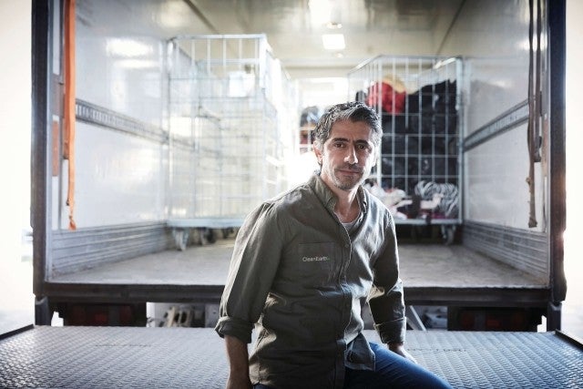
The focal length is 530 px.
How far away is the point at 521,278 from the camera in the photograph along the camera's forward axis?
341 centimetres

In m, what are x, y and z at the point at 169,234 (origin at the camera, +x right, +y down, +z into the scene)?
(-1.38, 0.45, 5.96)

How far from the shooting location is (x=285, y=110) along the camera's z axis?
25.9 feet

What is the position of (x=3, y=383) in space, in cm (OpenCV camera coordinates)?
(-123, 80, 224)

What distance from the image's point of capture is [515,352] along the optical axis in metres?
2.68

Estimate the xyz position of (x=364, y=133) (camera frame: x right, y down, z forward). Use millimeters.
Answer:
(273, -227, 1958)

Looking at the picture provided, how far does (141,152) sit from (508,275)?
354cm

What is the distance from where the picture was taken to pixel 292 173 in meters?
8.41

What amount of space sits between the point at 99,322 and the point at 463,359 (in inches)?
83.4

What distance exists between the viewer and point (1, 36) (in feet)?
23.1

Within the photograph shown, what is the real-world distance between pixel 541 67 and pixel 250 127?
4009 millimetres

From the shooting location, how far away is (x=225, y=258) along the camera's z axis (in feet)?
15.8

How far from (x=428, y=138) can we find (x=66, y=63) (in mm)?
4340

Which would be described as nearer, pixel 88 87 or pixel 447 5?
pixel 88 87

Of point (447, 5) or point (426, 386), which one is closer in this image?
point (426, 386)

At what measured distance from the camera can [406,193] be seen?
637 centimetres

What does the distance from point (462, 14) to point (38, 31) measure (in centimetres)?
528

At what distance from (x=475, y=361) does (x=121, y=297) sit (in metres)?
2.01

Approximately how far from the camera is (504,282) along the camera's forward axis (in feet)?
10.5

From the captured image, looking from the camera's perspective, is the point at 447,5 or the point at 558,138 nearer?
the point at 558,138

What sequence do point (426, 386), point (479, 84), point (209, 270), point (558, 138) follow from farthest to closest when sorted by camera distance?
point (479, 84)
point (209, 270)
point (558, 138)
point (426, 386)

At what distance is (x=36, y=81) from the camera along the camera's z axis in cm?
316

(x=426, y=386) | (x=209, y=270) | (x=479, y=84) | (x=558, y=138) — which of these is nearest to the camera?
(x=426, y=386)
